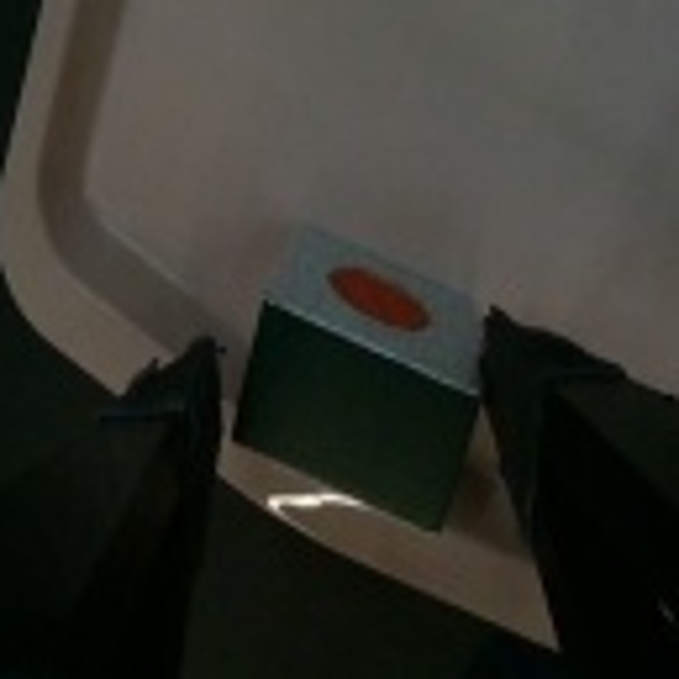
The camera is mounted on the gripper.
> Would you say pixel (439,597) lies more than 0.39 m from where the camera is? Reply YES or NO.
NO
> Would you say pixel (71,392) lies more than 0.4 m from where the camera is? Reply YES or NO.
NO
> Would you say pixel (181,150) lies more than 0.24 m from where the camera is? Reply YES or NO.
NO
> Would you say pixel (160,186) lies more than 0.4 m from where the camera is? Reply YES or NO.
NO
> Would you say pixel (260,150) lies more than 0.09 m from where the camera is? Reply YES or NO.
YES
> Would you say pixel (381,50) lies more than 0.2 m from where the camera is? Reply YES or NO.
NO
